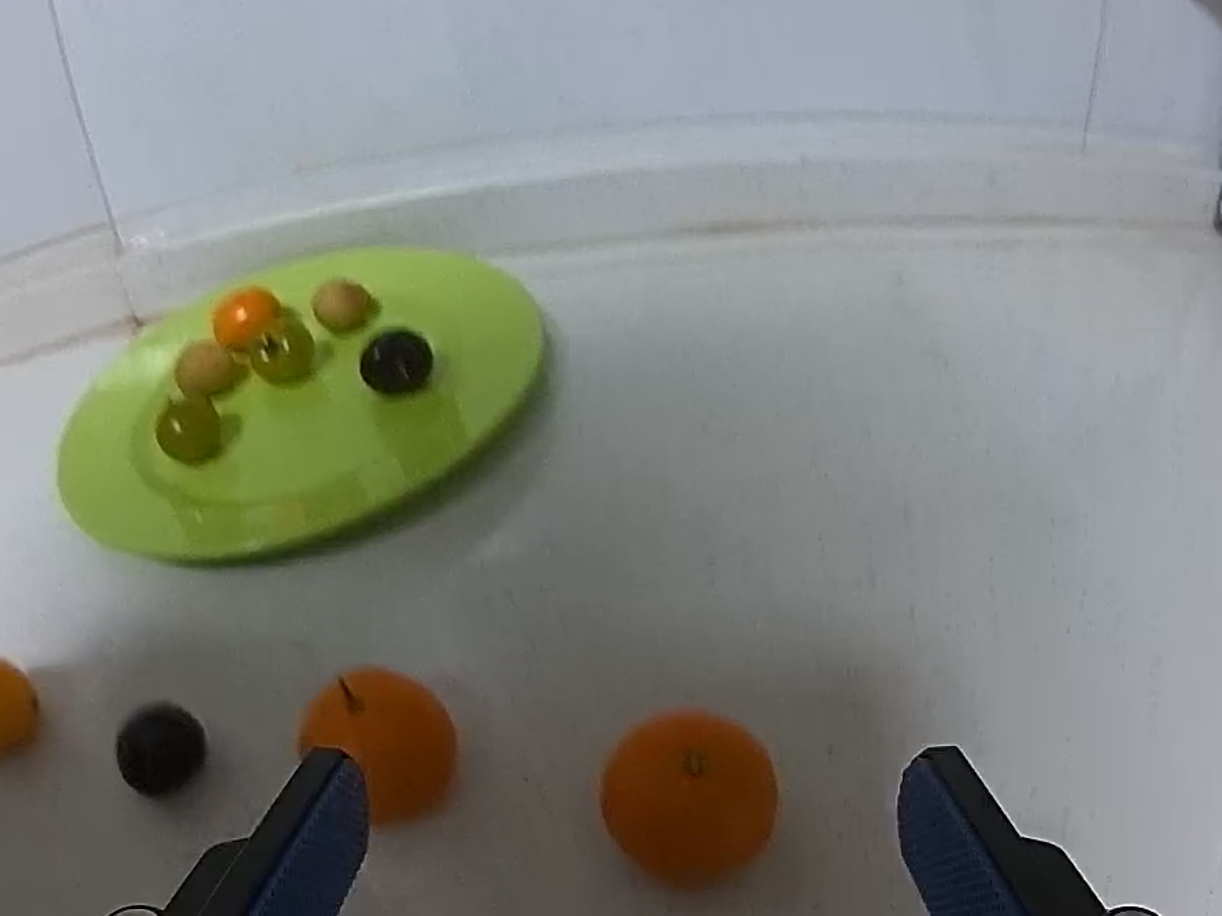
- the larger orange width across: 4 centimetres.
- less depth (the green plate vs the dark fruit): The dark fruit.
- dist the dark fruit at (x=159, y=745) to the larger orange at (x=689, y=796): 14 centimetres.
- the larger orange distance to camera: 18 centimetres.
